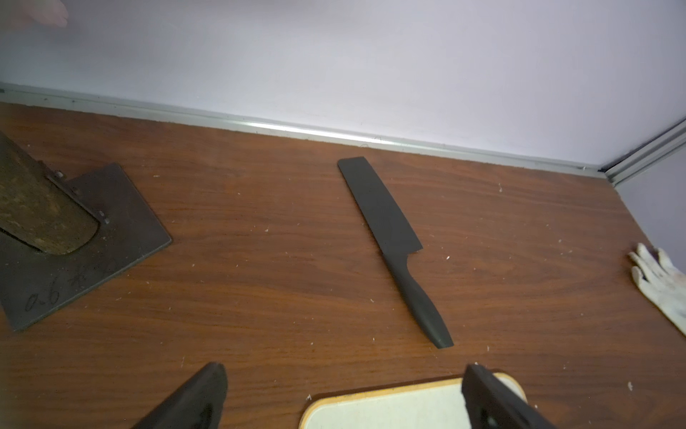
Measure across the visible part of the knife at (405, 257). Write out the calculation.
Real size ≈ 28.2 cm
Edges: (356, 157), (449, 346)
Size in pixels = √((449 − 356)² + (346 − 157)²) = 211 px
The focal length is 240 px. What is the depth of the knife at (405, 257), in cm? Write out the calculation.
Distance from the camera = focal length × real size / size in pixels = 240 × 28.2 / 211 = 32.1 cm
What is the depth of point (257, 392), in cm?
23.1
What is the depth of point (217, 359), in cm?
23.7
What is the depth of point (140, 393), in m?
0.22
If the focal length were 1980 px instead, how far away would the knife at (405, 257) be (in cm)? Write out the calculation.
Distance from the camera = focal length × real size / size in pixels = 1980 × 28.2 / 211 = 264.6 cm
